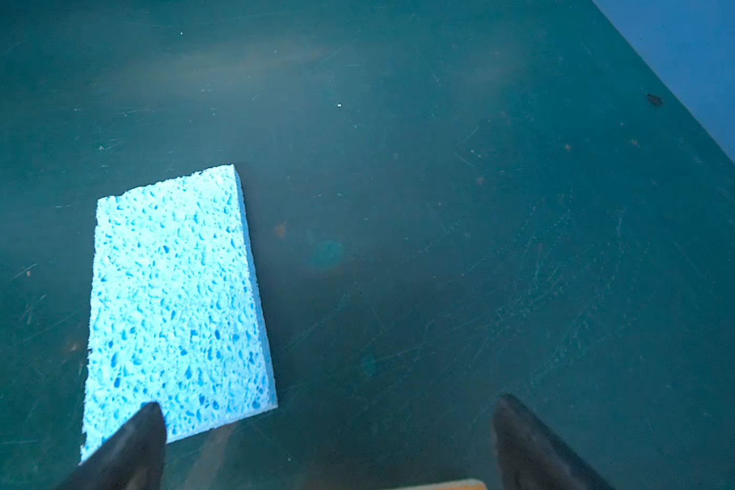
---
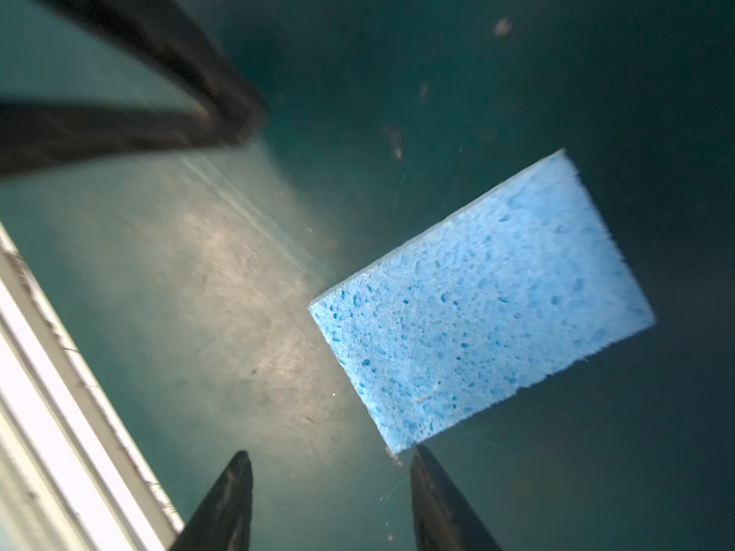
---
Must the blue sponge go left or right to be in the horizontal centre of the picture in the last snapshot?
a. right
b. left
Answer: b
